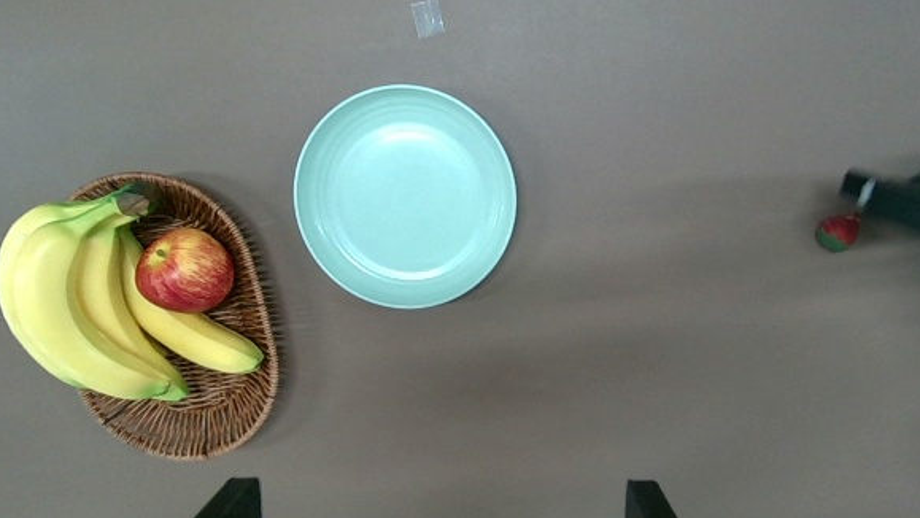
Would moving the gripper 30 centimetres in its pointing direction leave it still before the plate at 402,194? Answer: yes
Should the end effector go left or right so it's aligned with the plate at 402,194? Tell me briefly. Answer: The plate at 402,194 lies to the gripper's left.
